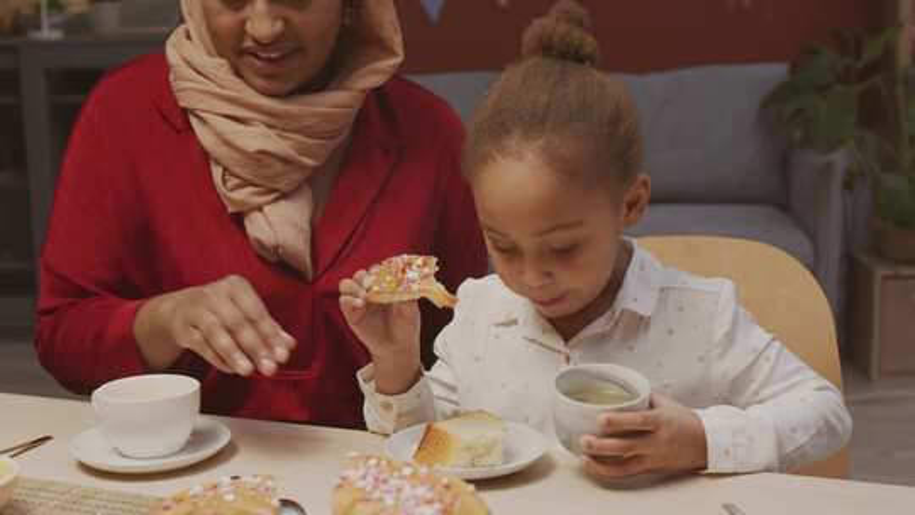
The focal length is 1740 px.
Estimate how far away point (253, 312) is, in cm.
167.4
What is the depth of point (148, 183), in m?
2.03
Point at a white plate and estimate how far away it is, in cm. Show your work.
Pixel: (124, 465)
Endpoints: (73, 456), (231, 439)
Apparent size = √((231 − 73)² + (456 − 439)²) = 159 px
True size ≈ 15.1 cm
Distance from the camera = focal length × true size ÷ apparent size = 1740 × 15.1 ÷ 159 = 165.2 cm
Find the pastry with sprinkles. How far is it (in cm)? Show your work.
Pixel: (407, 282)
Endpoints: (368, 276), (456, 299)
Apparent size = √((456 − 368)² + (299 − 276)²) = 91 px
True size ≈ 8.7 cm
Distance from the camera = focal length × true size ÷ apparent size = 1740 × 8.7 ÷ 91 = 166.4 cm
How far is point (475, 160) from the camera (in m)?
1.76
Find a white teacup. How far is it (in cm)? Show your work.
Pixel: (148, 414)
Endpoints: (99, 417), (199, 407)
Apparent size = √((199 − 99)² + (417 − 407)²) = 100 px
True size ≈ 9.3 cm
Distance from the camera = focal length × true size ÷ apparent size = 1740 × 9.3 ÷ 100 = 161.8 cm
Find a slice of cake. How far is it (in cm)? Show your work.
Pixel: (463, 443)
Endpoints: (417, 449), (505, 434)
Apparent size = √((505 − 417)² + (449 − 434)²) = 89 px
True size ≈ 8.2 cm
Distance from the camera = focal length × true size ÷ apparent size = 1740 × 8.2 ÷ 89 = 160.3 cm
